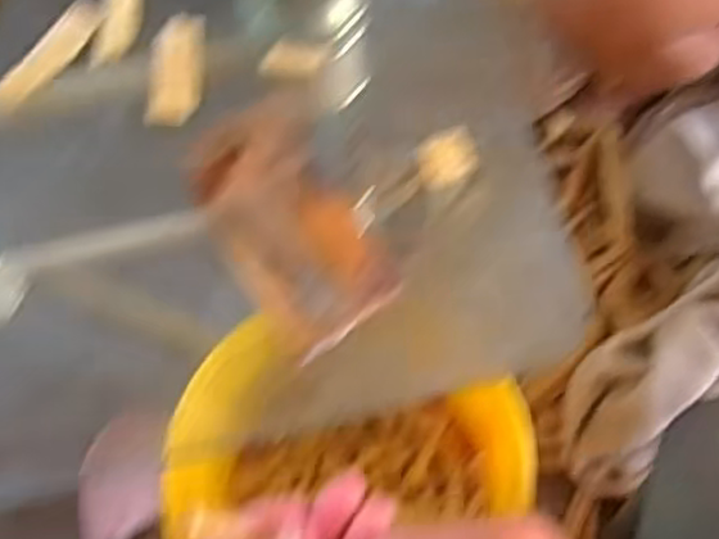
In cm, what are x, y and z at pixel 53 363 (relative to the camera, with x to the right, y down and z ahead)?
(-27.9, 8.5, 86.3)

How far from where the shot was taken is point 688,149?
847 mm

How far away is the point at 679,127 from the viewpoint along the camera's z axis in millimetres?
855

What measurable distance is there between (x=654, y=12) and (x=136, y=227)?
52.3 centimetres

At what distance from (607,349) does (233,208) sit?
0.446 meters

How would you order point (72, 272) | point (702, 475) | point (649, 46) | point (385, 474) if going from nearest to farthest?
1. point (702, 475)
2. point (649, 46)
3. point (385, 474)
4. point (72, 272)

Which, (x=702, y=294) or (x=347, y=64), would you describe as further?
(x=702, y=294)

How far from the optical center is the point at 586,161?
91.7 centimetres

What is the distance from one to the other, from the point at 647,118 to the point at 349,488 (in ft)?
2.254

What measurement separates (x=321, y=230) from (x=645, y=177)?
52.5cm

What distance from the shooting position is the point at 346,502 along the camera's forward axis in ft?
1.144

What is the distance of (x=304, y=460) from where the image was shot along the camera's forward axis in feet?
2.581

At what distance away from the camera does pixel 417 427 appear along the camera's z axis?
814 millimetres

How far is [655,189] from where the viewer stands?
0.884m

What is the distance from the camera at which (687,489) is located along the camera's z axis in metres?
0.427

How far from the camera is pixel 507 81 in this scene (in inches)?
34.80

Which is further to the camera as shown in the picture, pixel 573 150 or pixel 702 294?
pixel 573 150

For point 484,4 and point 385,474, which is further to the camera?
point 484,4

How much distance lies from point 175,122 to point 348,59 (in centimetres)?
19.1

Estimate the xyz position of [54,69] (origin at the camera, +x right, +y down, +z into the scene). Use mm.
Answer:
(-171, -113, 521)

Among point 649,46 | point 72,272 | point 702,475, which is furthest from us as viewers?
point 72,272

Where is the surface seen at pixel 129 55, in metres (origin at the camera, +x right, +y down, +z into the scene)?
(-0.133, -0.124, 0.533)

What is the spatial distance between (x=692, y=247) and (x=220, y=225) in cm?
58.2
